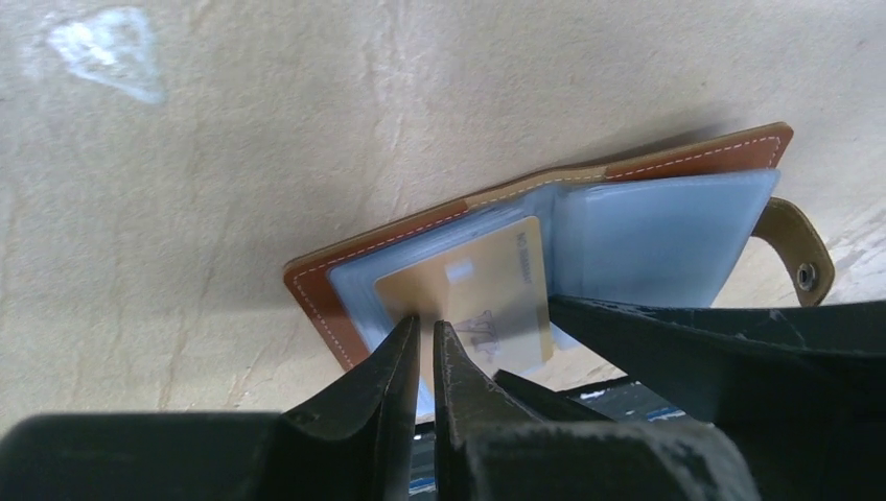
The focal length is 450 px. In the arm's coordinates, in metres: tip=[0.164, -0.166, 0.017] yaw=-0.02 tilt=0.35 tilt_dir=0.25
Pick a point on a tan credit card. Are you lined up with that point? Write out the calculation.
Tan credit card: pixel (474, 287)
Going straight down, the gripper lands at: (413, 297)
Offset right in the picture ≈ 0.019 m
Offset up in the picture ≈ 0.009 m
Picture right, in the arm's axes = (cos(yaw), sin(yaw)) = (cos(-0.02), sin(-0.02)) = (1.000, -0.020)
Picture up, in the arm's axes = (-sin(yaw), cos(yaw)) = (0.020, 1.000)
Move = offset right · picture right + offset up · picture up = 0.019 · (1.000, -0.020) + 0.009 · (0.020, 1.000) = (0.019, 0.009) m
Goal = tip + move = (0.164, -0.166) + (0.019, 0.009) = (0.183, -0.157) m
Distance to move = √(0.019² + 0.009²) = 0.021 m
Lined up (within 0.02 m)? 0.021 ≥ 0.02, so no
